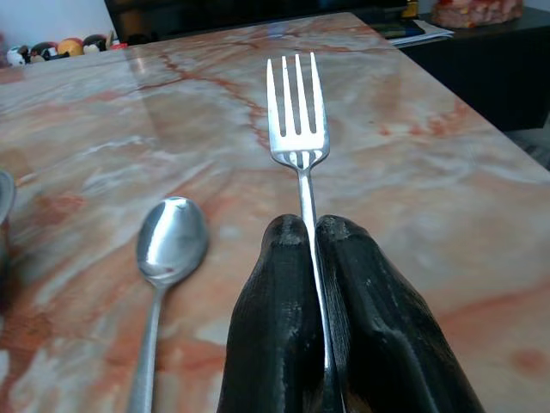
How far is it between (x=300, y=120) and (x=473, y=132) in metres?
0.186

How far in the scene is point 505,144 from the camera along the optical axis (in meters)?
0.243

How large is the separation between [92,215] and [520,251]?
0.260m

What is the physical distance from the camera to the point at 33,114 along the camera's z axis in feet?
1.522

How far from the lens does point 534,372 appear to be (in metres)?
0.123

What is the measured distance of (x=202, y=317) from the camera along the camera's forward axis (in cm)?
16.1

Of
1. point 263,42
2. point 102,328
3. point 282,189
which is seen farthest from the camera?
point 263,42

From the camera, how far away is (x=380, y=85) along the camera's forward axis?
1.196 feet

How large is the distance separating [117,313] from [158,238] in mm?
41

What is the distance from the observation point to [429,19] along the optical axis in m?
1.196

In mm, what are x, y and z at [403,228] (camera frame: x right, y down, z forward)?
(70, 15, 189)

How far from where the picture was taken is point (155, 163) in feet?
0.967

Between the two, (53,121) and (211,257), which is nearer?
(211,257)

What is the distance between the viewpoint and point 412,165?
9.33 inches

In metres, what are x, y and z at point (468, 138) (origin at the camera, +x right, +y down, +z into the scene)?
(0.143, -0.046, 0.255)

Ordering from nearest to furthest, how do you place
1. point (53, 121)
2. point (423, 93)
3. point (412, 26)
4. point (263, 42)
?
point (423, 93) < point (53, 121) < point (263, 42) < point (412, 26)

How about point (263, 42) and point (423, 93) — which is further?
point (263, 42)

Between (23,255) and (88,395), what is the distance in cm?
12.5

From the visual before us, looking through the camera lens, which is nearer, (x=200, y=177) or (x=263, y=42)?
(x=200, y=177)

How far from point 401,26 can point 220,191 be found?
3.528 feet

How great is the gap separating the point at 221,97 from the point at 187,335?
1.011ft

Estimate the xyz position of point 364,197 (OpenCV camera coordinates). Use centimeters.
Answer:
(5.6, -0.2, 21.6)

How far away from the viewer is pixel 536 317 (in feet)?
0.455
